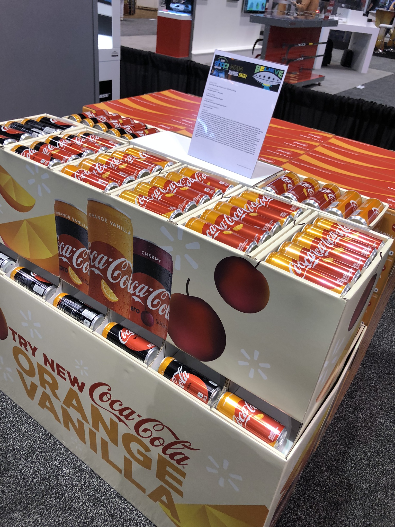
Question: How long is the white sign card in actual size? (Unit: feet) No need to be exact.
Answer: 1

